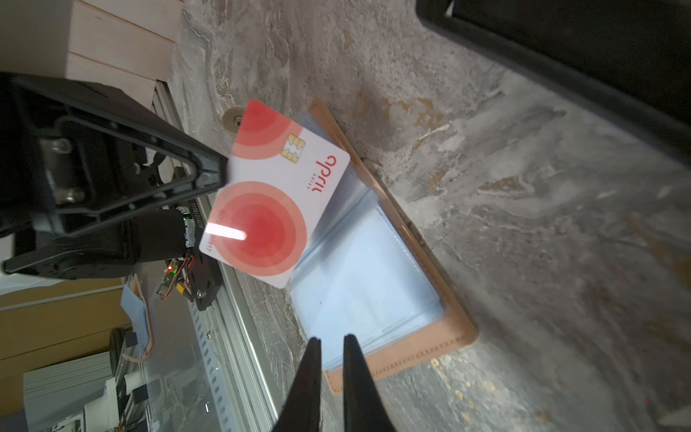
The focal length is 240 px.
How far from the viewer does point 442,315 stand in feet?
0.373

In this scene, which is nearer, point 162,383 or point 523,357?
point 523,357

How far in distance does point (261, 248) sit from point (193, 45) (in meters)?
0.341

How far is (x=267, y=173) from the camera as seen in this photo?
11.3 centimetres

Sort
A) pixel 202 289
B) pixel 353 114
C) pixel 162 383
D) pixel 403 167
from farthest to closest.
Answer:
pixel 162 383 → pixel 202 289 → pixel 353 114 → pixel 403 167

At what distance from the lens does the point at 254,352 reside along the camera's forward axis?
0.788ft

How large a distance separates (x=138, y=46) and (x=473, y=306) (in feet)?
1.755

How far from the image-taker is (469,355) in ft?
0.364

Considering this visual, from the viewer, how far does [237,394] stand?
0.266 metres

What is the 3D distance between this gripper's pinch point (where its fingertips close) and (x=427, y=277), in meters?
0.055

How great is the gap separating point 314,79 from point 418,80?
81 millimetres

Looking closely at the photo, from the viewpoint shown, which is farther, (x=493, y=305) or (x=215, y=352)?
(x=215, y=352)

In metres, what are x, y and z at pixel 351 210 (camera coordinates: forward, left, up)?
(0.149, -0.012, 0.002)

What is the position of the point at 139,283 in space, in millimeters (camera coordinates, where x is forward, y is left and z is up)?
(584, 465, -159)

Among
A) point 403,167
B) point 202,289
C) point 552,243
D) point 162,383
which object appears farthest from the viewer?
point 162,383

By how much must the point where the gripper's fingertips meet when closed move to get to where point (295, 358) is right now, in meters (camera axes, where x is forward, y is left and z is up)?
(0.102, 0.030, -0.060)

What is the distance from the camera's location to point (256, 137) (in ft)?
0.355

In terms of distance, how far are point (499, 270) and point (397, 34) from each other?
4.80 inches

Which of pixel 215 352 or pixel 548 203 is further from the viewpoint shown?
pixel 215 352

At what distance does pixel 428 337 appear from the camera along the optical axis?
0.390ft

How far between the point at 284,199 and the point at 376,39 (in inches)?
4.05

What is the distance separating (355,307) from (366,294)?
1.3cm

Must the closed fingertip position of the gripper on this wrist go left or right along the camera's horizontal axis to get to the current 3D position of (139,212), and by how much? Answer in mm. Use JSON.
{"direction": "left", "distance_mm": 91}

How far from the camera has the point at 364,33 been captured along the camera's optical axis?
5.71 inches

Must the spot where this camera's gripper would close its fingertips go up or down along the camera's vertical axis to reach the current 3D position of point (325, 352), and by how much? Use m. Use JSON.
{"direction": "down", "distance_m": 0.037}

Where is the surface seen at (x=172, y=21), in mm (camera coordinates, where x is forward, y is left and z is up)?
(367, 242, 273)

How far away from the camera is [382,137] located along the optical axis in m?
0.139
